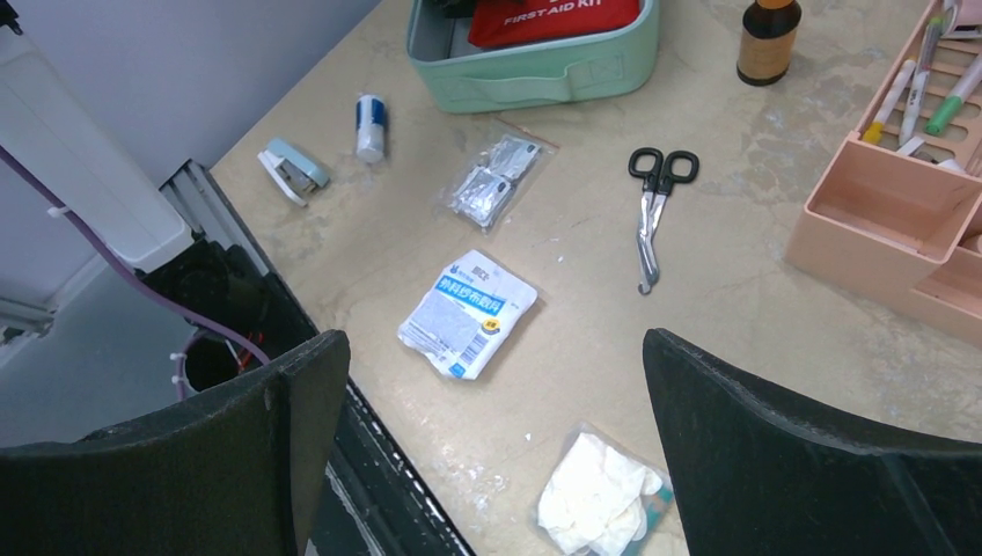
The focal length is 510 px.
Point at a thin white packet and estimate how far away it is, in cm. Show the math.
Pixel: (471, 307)
Opposite edges: (431, 361), (501, 269)
Size in the image = sqrt((501 - 431)^2 + (361 - 269)^2) = 116 px
Actual size: about 10.8 cm
Distance = focal length * actual size / size in the image = 510 * 10.8 / 116 = 47.5 cm
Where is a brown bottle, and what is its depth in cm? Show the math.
Pixel: (759, 52)
Opposite edges: (741, 39), (792, 44)
Size in the image = sqrt((792 - 741)^2 + (44 - 39)^2) = 51 px
Actual size: about 4.2 cm
Distance = focal length * actual size / size in the image = 510 * 4.2 / 51 = 42.0 cm
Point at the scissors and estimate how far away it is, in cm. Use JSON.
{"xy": [659, 176], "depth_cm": 47.3}
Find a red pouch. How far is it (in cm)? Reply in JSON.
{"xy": [513, 22], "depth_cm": 56.2}
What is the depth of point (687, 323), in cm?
42.2
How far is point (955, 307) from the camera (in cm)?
33.1
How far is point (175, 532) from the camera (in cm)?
7.0
